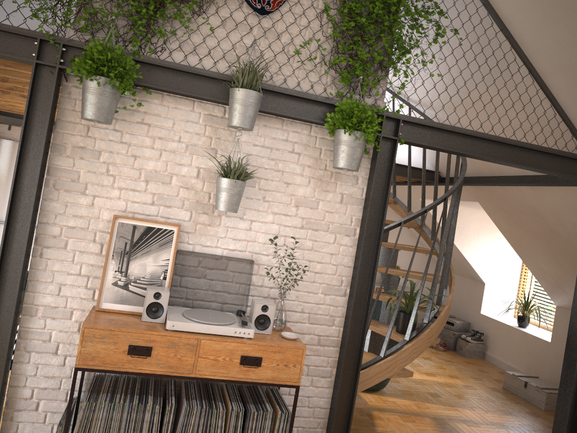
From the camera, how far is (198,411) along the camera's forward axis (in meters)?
2.84

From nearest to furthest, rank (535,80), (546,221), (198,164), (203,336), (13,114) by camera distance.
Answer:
(203,336)
(198,164)
(535,80)
(546,221)
(13,114)

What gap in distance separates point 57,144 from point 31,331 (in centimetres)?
115

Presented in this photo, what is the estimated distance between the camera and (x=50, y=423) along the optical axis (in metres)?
3.07

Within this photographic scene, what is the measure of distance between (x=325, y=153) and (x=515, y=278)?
5.74m

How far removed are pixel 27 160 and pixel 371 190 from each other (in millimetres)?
2177

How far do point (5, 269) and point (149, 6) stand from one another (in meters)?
1.80

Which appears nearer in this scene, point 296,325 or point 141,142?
point 141,142

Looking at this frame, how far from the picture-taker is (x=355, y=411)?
461cm

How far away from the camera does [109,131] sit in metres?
3.11

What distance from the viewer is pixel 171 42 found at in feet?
10.4

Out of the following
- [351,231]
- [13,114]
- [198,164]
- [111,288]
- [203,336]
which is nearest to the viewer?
[203,336]

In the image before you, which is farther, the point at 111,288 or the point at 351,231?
the point at 351,231

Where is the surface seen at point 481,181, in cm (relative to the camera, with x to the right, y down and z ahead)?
(213, -15, 551)

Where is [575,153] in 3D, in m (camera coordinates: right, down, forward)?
(2.34, -0.34, 4.07)

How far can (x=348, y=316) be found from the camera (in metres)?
3.45

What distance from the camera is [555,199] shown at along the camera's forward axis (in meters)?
4.74

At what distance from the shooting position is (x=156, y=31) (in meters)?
3.09

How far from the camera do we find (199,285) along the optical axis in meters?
3.23

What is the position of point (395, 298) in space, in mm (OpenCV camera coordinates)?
(962, 925, 4473)

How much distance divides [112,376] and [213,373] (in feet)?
2.31

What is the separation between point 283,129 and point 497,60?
5.63ft

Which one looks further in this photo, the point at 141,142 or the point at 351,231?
the point at 351,231
